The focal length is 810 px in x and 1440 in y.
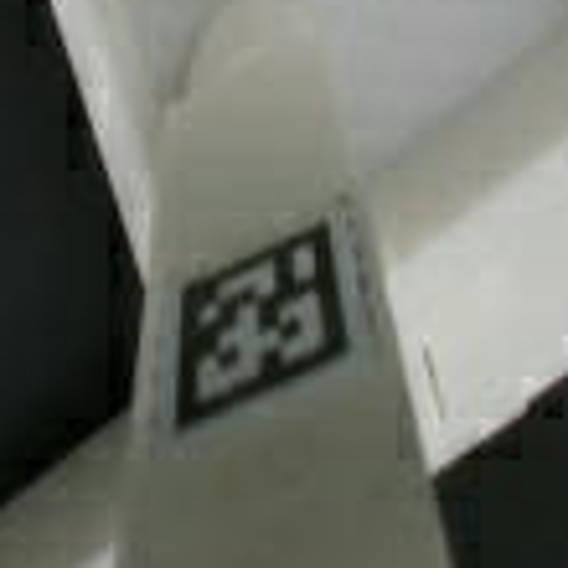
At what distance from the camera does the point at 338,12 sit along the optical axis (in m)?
0.17

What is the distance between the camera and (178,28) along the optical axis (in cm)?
17.2

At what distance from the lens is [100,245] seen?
18.5 centimetres

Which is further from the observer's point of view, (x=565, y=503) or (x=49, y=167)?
(x=565, y=503)

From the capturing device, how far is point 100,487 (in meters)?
0.19

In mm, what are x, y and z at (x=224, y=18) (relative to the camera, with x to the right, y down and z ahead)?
(-12, -31, 168)

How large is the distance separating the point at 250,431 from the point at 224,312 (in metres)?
0.02

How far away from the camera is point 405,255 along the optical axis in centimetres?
16.3

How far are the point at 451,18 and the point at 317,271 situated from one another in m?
0.09

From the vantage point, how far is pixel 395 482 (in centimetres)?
7.9

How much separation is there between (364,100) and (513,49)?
0.03 meters

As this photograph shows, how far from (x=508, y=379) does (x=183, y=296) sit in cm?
8.5

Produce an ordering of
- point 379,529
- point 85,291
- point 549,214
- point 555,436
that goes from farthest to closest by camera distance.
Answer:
point 555,436 → point 85,291 → point 549,214 → point 379,529

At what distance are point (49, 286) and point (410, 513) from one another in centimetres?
12.9

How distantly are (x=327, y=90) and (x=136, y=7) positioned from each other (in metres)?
0.06

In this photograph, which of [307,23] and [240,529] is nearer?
[240,529]

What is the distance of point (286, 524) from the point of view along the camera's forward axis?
80 millimetres

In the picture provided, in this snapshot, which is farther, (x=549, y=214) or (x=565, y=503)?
(x=565, y=503)

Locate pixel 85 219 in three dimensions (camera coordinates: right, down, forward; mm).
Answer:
(-45, -8, 184)

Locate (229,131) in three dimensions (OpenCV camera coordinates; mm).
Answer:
(-9, -14, 135)

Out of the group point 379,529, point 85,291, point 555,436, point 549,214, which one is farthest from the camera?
point 555,436

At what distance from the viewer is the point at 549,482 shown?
0.21 m

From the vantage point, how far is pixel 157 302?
0.11 meters
